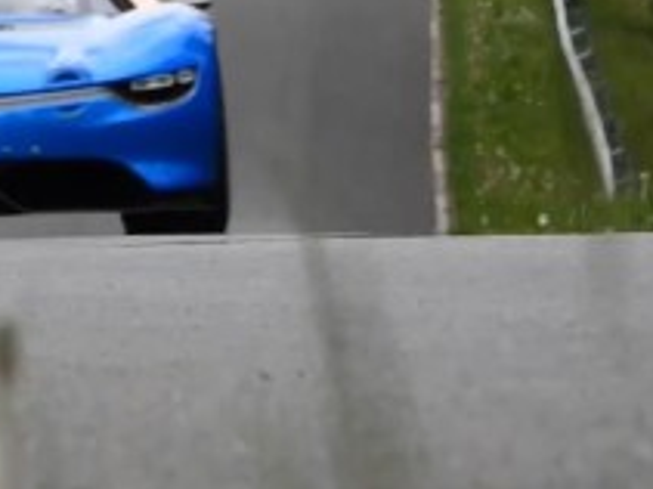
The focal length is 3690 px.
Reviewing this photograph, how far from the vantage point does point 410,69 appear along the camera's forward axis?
41.1 meters

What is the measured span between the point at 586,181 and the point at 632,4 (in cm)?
1597

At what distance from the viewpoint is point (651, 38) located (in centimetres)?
4591

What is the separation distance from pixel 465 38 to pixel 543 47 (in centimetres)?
160

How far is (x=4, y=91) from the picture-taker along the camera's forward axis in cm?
1338

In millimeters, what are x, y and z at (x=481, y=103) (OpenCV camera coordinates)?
(1593, -1450, 38013)

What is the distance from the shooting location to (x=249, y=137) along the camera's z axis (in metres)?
35.7

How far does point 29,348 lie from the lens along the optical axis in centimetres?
565

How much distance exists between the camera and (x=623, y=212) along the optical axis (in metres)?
17.4

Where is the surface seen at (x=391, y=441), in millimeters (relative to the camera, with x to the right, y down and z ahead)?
(80, 241, 4538)

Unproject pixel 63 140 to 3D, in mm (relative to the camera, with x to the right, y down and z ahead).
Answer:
(-957, -377, 13408)

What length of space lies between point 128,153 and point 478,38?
2977cm

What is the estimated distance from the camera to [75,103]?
1345cm

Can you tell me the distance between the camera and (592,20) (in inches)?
1899

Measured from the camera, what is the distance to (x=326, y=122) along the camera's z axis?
3683 cm

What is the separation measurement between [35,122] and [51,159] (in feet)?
0.48

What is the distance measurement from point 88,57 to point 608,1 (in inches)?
1434

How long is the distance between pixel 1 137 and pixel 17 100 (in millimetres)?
148
